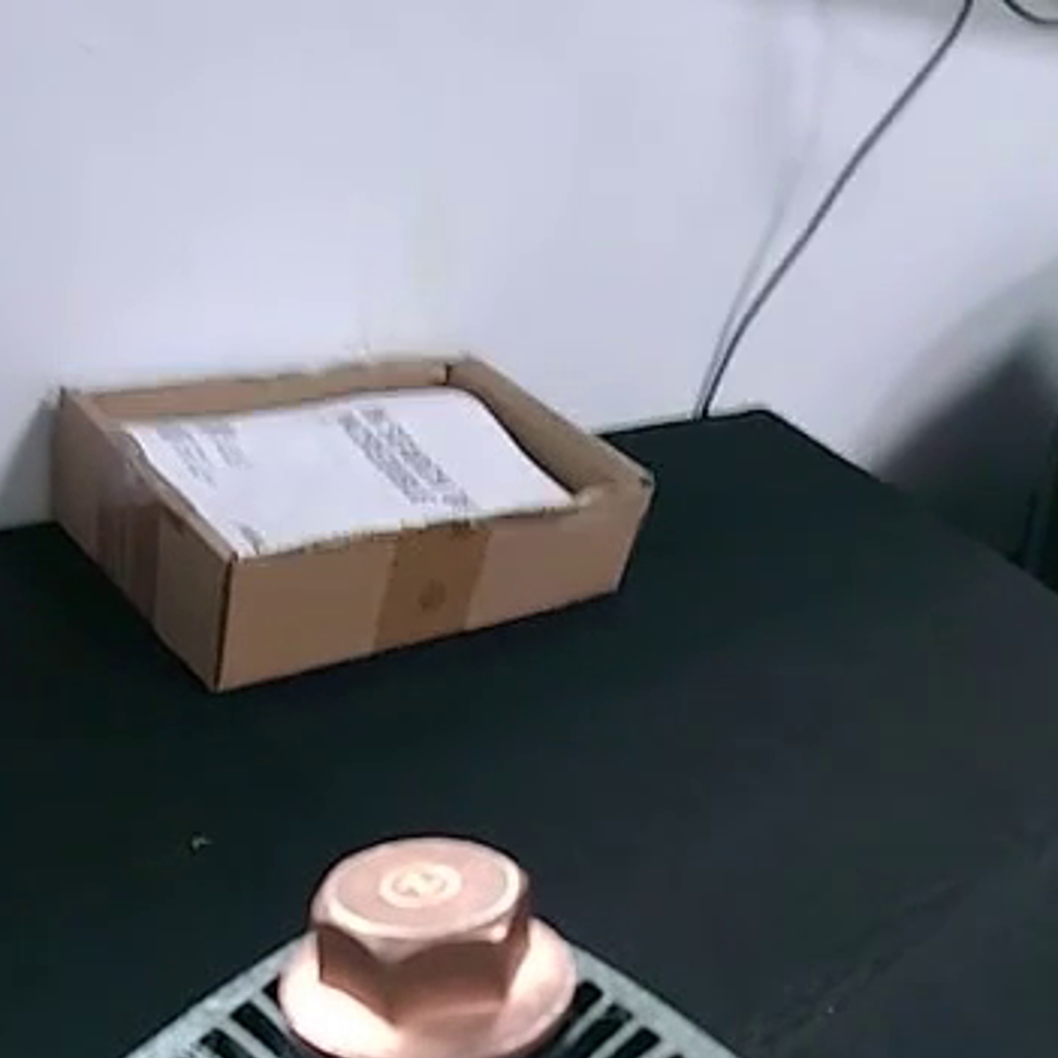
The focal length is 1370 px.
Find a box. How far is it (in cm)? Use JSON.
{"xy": [245, 619], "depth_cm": 46.2}
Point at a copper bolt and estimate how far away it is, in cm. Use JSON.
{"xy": [426, 981], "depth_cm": 10.6}
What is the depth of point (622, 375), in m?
0.717
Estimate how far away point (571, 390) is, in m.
0.697
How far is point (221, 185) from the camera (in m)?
0.496
